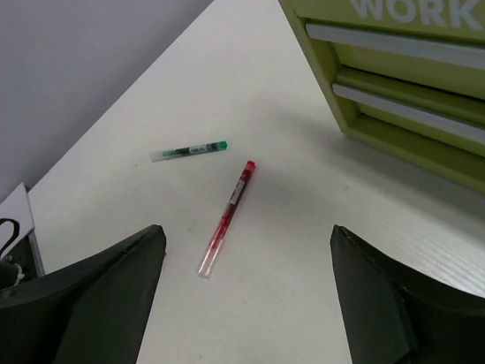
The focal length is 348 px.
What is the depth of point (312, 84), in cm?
43.9
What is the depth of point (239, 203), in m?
0.393
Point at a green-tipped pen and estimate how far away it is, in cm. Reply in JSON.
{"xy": [189, 151], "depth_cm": 48.6}
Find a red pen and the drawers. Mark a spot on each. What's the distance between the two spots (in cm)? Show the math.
Red pen: pixel (227, 217), depth ≈ 38.3 cm
Drawers: pixel (438, 76), depth ≈ 22.3 cm
Difference in the image plane ≈ 18.3 cm
Depth difference = 38.3 − 22.3 = 16.0 cm
Total distance = √(difference in the image plane² + depth difference²) = √(18.3² + 16.0²) = 24.3 cm
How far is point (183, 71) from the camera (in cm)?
64.7
